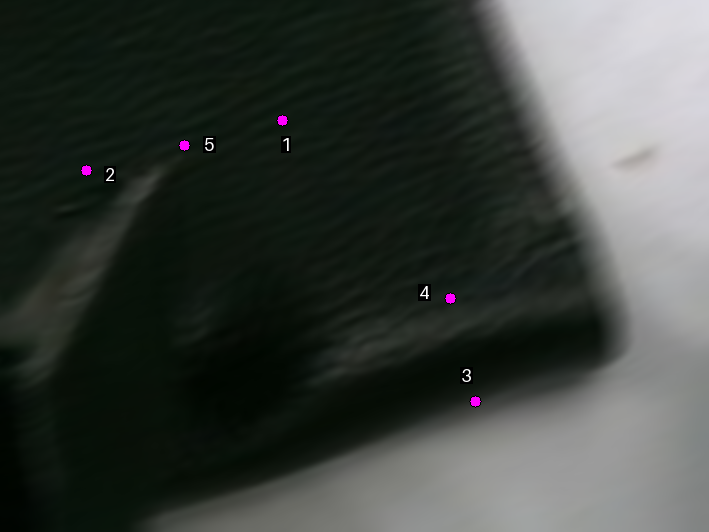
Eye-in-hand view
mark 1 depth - 11cm
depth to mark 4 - 11cm
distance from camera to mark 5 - 12cm
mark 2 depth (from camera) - 12cm
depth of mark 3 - 11cm
